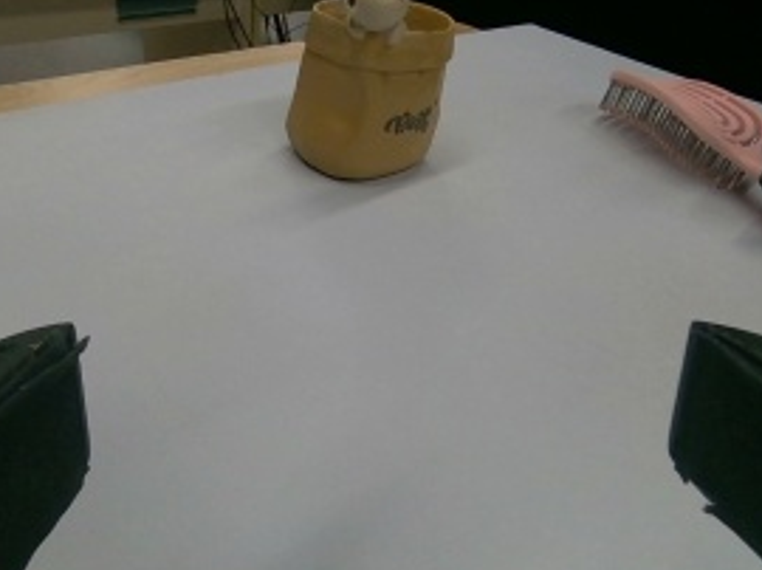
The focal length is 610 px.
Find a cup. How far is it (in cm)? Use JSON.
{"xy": [368, 88], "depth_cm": 29.9}
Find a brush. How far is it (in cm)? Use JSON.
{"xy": [690, 122], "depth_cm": 38.1}
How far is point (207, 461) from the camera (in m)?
0.183
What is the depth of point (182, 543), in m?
0.161
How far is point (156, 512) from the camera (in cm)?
16.8
